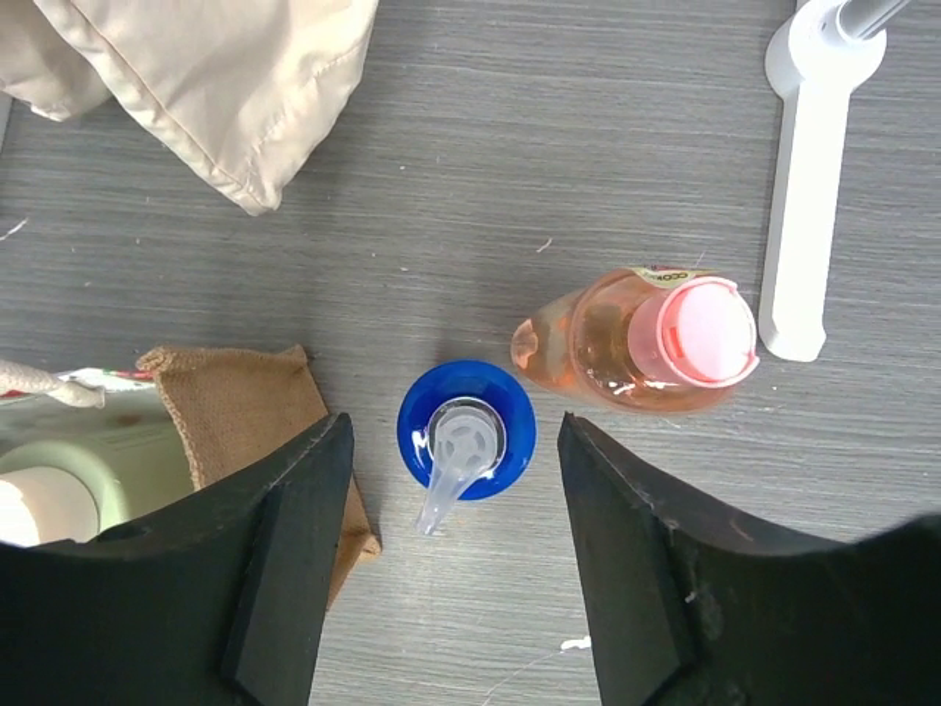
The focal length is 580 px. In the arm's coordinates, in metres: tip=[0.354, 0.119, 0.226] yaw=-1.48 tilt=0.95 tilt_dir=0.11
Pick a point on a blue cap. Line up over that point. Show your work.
Blue cap: at (466, 430)
Where the gripper would land: (459, 423)
Error right in the picture ≈ 0.002 m
Error up in the picture ≈ -0.001 m
Picture right, in the arm's axes = (cos(yaw), sin(yaw)) = (cos(-1.48), sin(-1.48)) = (0.091, -0.996)
Picture up, in the arm's axes = (-sin(yaw), cos(yaw)) = (0.996, 0.091)
Move = error right × picture right + error up × picture up = 0.002 × (0.091, -0.996) + (-0.001) × (0.996, 0.091) = (-0.001, -0.002) m
New position = tip + move = (0.354, 0.119) + (-0.001, -0.002) = (0.353, 0.117) m
Distance to move = √((-0.001)² + (-0.002)²) = 0.002 m
Already lined up (within 0.02 m)? 0.002 < 0.02, so yes
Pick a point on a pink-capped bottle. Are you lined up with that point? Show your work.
Pink-capped bottle: at (691, 333)
Where the gripper would land: (459, 423)
Error right in the picture ≈ 0.063 m
Error up in the picture ≈ 0.025 m
Picture right, in the arm's axes = (cos(yaw), sin(yaw)) = (cos(-1.48), sin(-1.48)) = (0.091, -0.996)
Picture up, in the arm's axes = (-sin(yaw), cos(yaw)) = (0.996, 0.091)
Move = error right × picture right + error up × picture up = 0.063 × (0.091, -0.996) + 0.025 × (0.996, 0.091) = (0.031, -0.060) m
New position = tip + move = (0.354, 0.119) + (0.031, -0.060) = (0.385, 0.059) m
Distance to move = √(0.031² + (-0.060)²) = 0.068 m
Lined up (within 0.02 m)? 0.068 ≥ 0.02, so no
